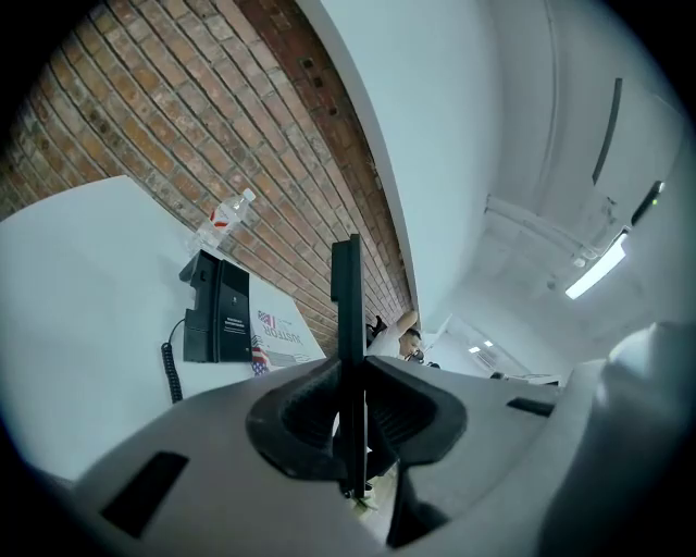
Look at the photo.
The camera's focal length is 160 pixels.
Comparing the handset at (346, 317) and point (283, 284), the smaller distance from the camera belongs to the handset at (346, 317).
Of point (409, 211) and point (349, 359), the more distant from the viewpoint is point (409, 211).
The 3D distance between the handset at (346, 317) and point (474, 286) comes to 338.8 cm.
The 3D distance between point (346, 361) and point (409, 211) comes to 83.4 cm.
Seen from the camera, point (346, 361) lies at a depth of 9.8 cm.
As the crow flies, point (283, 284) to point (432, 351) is 664.6 cm.
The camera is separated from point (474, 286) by 257.8 cm.
